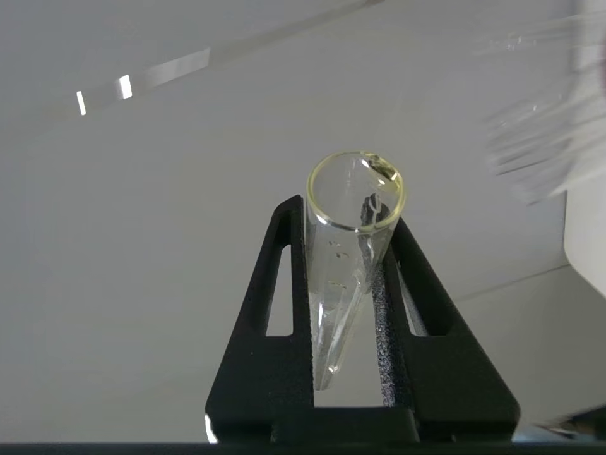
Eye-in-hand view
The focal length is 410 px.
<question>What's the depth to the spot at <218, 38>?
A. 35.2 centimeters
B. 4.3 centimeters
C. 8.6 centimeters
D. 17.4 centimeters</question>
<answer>A.</answer>
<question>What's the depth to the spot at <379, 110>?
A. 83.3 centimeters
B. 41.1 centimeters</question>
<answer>B.</answer>
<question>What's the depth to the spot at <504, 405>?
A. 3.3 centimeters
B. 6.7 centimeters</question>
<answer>B.</answer>
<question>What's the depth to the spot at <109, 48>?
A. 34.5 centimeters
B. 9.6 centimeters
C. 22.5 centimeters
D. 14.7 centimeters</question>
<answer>A.</answer>
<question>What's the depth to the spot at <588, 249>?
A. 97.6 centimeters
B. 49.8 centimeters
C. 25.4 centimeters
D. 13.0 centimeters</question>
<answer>B.</answer>
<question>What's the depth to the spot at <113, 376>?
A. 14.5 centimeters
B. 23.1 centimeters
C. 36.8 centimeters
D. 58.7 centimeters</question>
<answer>D.</answer>
